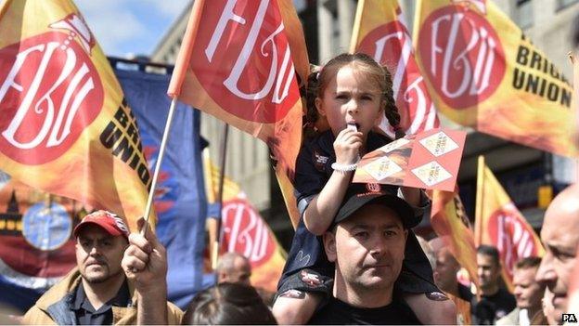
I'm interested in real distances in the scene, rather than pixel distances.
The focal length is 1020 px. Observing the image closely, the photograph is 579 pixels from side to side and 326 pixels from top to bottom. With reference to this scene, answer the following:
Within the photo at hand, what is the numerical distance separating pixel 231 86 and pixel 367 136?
3.10ft

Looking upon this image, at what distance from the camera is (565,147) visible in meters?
7.72

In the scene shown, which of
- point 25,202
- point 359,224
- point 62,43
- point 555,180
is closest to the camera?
point 359,224

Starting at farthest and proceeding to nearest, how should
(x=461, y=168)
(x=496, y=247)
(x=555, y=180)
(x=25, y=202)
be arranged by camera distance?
(x=461, y=168), (x=555, y=180), (x=496, y=247), (x=25, y=202)

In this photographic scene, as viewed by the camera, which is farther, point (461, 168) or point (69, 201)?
point (461, 168)

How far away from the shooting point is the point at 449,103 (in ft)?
25.2

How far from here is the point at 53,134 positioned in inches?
220

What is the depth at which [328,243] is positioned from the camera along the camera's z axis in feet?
11.8

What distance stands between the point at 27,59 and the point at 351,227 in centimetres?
296

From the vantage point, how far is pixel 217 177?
1344 cm

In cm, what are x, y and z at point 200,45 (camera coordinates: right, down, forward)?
(-39, -52, 454)

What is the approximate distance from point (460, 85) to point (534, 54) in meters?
0.73

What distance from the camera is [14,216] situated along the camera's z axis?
7.62 meters

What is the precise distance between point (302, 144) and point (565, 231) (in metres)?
1.59

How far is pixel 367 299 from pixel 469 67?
4.66 meters

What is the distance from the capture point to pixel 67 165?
5.48m

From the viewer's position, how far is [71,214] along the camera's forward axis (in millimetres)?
7996

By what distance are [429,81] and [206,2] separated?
3.32 m

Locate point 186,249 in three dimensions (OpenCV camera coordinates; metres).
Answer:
(-0.83, 0.70, 8.32)

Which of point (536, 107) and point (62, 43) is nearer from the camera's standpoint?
point (62, 43)

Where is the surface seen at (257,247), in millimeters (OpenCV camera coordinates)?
(-379, 999, 12094)

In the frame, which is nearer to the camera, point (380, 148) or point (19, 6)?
point (380, 148)

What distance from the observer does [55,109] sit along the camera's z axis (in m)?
5.64
